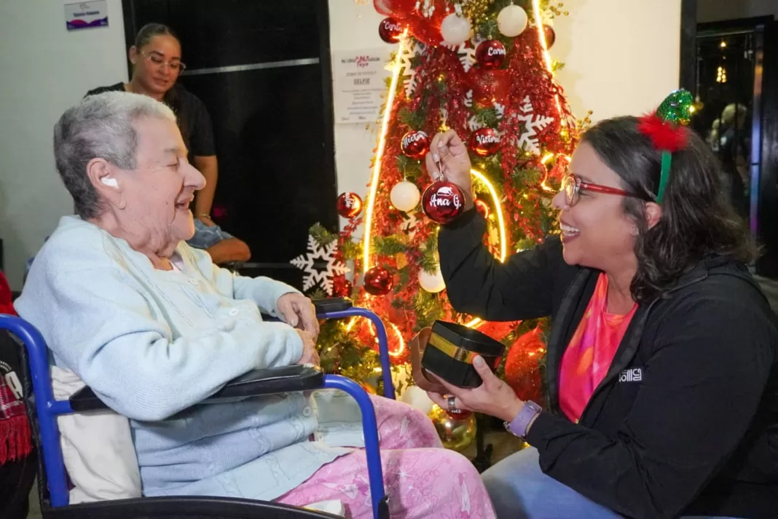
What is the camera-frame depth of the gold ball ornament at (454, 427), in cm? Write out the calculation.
Opposite edges: (429, 417), (475, 417)
Actual size across the view ~ 18.0 cm
Size in the image = 475 - 429 = 46 px
Focal length ~ 630 px
Depth = focal length * actual size / size in the image = 630 * 18.0 / 46 = 246.5 cm
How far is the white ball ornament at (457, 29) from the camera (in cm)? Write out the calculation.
Opposite edges: (454, 13), (454, 46)
Actual size across the view ~ 11.3 cm
Size in the image = 46 - 13 = 33 px
Depth = focal length * actual size / size in the image = 630 * 11.3 / 33 = 215.7 cm
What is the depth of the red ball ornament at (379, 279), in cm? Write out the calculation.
Opposite edges: (377, 266), (377, 295)
Actual size across the view ~ 10.9 cm
Size in the image = 295 - 266 = 29 px
Depth = focal length * actual size / size in the image = 630 * 10.9 / 29 = 236.8 cm
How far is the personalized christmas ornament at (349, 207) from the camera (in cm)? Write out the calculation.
Opposite edges: (336, 204), (363, 204)
Actual size across the view ~ 10.6 cm
Size in the image = 363 - 336 = 27 px
Depth = focal length * actual size / size in the image = 630 * 10.6 / 27 = 247.3 cm
